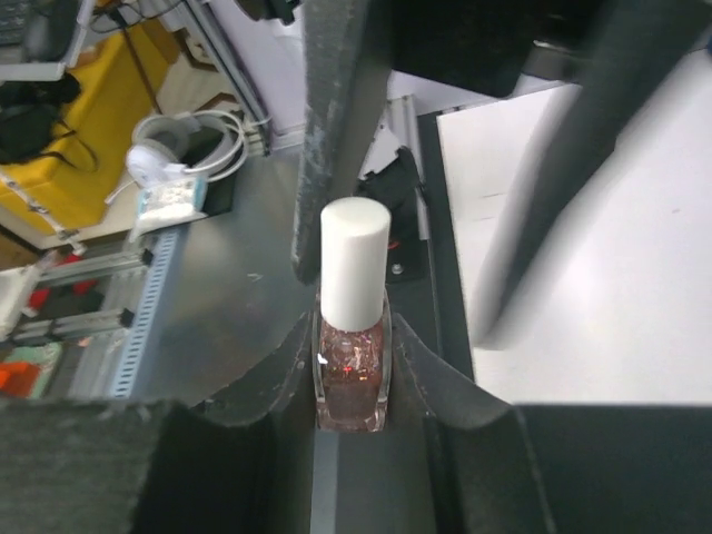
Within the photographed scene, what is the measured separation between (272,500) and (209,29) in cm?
79.6

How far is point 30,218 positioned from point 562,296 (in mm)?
2856

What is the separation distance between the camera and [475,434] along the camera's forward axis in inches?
1.67

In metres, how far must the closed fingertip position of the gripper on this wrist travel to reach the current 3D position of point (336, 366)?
0.044

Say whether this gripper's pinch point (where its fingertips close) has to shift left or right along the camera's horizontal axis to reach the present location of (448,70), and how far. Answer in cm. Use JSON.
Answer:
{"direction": "right", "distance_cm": 2.9}

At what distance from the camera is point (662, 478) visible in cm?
3.1

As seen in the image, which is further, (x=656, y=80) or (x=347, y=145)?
(x=347, y=145)

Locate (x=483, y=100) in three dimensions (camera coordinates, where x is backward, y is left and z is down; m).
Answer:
(-0.778, -0.225, -0.308)

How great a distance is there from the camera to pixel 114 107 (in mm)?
2531

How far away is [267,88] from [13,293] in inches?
24.25

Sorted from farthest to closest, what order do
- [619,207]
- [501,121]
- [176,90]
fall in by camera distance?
1. [176,90]
2. [501,121]
3. [619,207]

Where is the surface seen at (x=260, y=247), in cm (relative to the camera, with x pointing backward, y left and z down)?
(-72.9, 16.3, -4.1)

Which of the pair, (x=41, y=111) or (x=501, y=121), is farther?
(x=41, y=111)

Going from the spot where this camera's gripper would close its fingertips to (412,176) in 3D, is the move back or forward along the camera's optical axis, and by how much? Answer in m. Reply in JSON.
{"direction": "forward", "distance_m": 0.394}

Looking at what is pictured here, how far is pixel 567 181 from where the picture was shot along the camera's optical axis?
93mm

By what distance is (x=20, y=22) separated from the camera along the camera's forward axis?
21.68 inches

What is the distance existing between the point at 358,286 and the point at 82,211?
2701mm

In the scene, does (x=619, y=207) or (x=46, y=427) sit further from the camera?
(x=619, y=207)

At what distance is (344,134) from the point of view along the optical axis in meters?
0.098

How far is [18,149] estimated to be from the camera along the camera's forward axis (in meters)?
2.153

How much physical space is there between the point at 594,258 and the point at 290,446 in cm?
55.0

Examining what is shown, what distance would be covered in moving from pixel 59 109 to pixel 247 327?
2.401 m

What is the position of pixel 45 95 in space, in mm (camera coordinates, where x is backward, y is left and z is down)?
(-2288, 1664, -941)

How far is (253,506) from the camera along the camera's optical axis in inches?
2.48

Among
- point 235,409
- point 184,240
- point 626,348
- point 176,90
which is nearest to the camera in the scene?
point 235,409

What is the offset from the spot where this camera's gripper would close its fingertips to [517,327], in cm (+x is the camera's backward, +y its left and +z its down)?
(-36.9, -19.2, 4.9)

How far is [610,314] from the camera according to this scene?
1.619 ft
